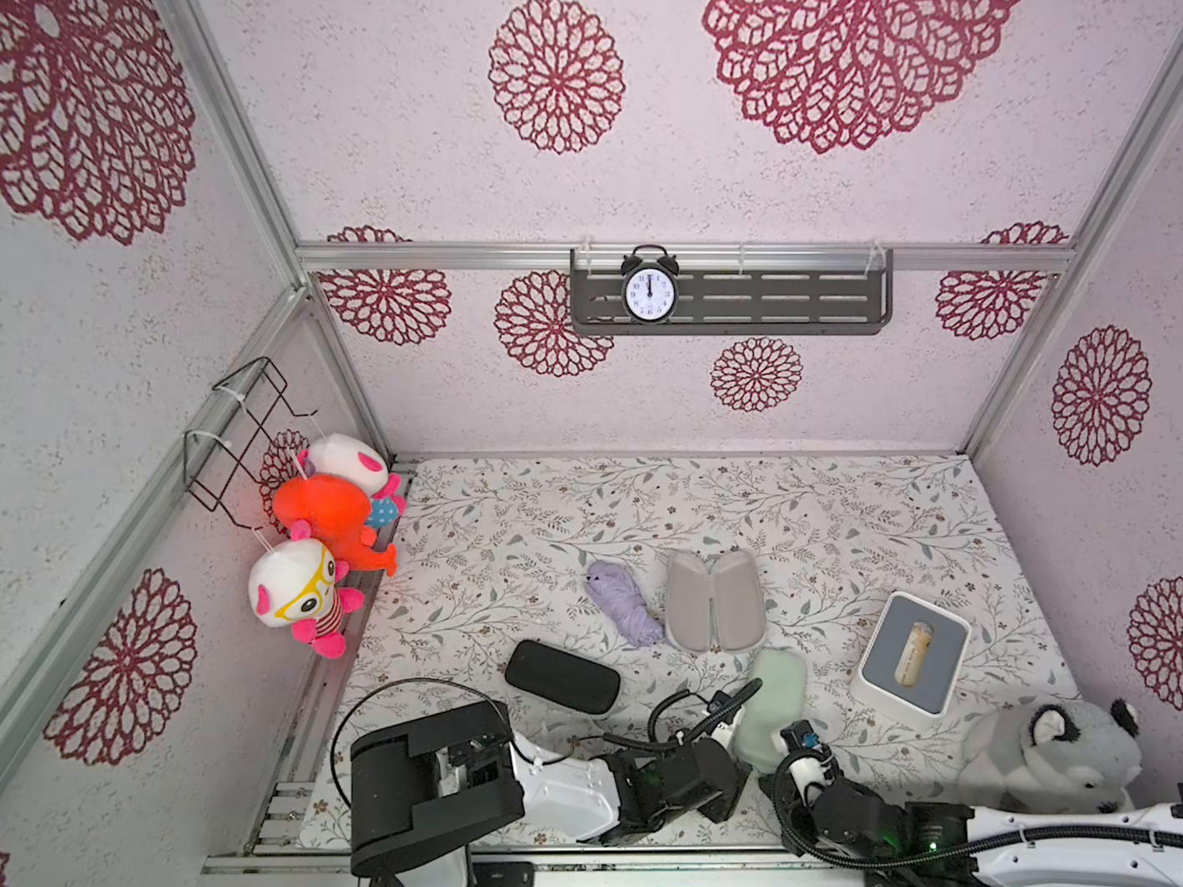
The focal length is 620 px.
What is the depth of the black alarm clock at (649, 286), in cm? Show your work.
Real size: about 12.4 cm
Endpoints: (649, 246), (649, 326)
Apparent size = 326 - 246 = 80 px
Distance from the camera = focal length * real size / apparent size = 620 * 12.4 / 80 = 96.1 cm
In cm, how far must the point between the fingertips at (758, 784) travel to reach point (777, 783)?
5.7
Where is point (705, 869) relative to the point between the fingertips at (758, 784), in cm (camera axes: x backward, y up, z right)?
4.5, -8.8, -7.4
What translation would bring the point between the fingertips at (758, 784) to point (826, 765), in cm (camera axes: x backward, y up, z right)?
10.8, 6.9, 6.1
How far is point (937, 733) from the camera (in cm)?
88.9
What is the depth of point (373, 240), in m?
0.94
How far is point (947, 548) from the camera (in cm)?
109.7
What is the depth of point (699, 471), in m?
1.23
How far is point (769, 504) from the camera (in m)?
1.17
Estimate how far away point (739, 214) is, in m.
0.92
